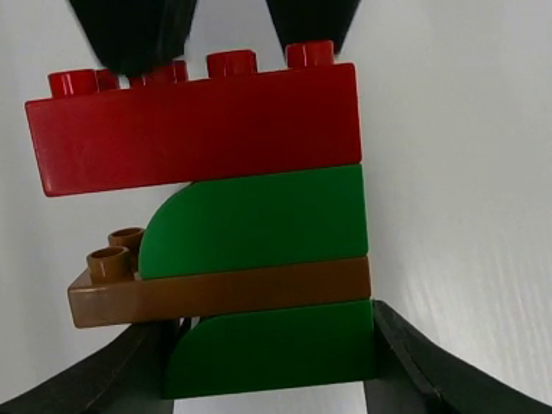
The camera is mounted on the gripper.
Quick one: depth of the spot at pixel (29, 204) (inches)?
11.7 in
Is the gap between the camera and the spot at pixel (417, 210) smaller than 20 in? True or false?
True
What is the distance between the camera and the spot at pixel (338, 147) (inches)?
4.4 in
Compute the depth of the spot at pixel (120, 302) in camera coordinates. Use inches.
4.6 in
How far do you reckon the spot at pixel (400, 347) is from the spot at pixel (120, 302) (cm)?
5.8 cm
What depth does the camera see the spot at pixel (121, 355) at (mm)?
104 mm
